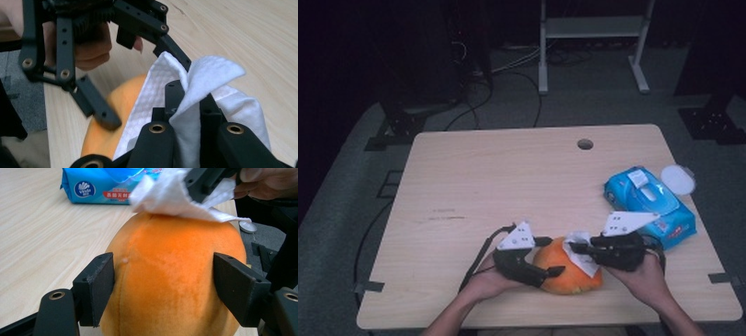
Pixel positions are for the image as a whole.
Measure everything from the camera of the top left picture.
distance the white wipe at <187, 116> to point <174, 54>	9.7cm
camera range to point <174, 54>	16.1cm
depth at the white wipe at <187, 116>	7.2cm
